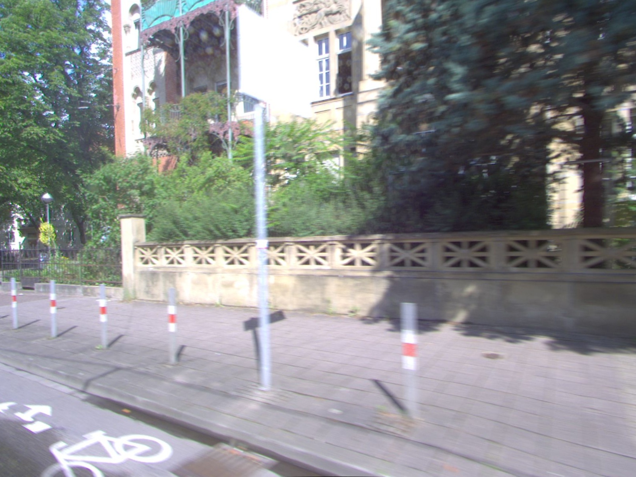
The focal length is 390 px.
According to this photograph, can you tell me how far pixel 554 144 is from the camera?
6.67 m

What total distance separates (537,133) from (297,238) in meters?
4.43

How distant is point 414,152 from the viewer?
6000mm

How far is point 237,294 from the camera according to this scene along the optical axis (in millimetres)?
8193

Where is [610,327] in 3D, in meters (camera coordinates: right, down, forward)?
(3.85, 1.13, 4.97)

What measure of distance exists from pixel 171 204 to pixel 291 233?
117 inches

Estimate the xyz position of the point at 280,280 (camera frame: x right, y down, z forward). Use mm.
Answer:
(-714, 777, 7611)

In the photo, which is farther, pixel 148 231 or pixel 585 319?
pixel 148 231

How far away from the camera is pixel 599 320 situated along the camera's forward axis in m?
5.04

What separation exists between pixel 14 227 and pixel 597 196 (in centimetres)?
6867

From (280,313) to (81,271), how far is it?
28.2 ft

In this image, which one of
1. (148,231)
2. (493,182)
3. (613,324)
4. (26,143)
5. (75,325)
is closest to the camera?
(613,324)

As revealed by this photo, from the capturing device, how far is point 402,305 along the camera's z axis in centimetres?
639

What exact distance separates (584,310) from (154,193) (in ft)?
32.4

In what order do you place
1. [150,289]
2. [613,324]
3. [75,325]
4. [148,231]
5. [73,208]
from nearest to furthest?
[613,324], [75,325], [150,289], [148,231], [73,208]

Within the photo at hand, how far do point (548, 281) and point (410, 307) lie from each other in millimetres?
2052

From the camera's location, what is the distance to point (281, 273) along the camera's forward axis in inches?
300

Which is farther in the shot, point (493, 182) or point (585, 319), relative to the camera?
point (493, 182)

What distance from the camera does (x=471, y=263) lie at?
6.41 metres

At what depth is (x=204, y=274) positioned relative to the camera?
8.67 meters

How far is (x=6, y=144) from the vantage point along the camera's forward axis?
60.4 feet

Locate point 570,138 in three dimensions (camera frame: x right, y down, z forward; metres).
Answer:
(4.14, -1.57, 6.27)

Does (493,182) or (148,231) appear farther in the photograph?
(148,231)
